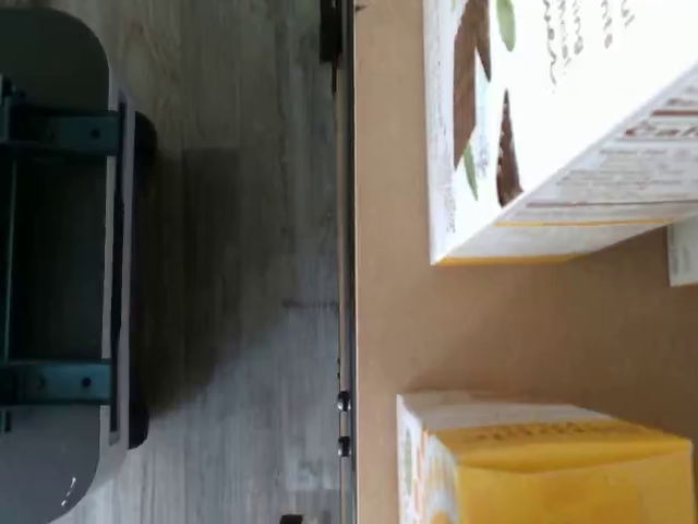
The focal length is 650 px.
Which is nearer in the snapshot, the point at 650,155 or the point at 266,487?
the point at 650,155

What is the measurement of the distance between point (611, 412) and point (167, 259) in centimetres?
82.2

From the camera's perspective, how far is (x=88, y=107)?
0.66 m

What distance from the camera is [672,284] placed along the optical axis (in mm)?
256

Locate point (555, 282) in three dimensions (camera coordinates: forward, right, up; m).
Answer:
(0.256, 0.077, -0.003)

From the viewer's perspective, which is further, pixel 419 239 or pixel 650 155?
pixel 419 239

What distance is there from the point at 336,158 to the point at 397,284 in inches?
30.51

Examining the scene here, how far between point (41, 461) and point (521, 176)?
2.037ft

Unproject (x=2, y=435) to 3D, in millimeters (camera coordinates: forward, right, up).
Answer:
(613, -329, -149)

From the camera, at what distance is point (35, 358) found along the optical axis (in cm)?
62.8

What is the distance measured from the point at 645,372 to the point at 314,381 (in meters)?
0.74

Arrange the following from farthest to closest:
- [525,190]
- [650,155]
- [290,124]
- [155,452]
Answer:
[290,124], [155,452], [525,190], [650,155]

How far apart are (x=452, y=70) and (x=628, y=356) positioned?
134 millimetres

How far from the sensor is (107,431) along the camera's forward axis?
2.107ft

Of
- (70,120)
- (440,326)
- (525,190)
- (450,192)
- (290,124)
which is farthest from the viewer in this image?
(290,124)

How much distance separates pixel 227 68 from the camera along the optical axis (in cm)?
101.6

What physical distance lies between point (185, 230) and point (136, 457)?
333 millimetres

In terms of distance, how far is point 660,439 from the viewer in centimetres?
12.5

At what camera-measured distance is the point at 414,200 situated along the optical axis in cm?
25.9

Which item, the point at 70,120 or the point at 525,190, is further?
the point at 70,120

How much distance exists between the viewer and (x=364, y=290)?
254mm

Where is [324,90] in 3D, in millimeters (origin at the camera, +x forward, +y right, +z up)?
(1019, -52, 284)

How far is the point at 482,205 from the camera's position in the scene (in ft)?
0.52
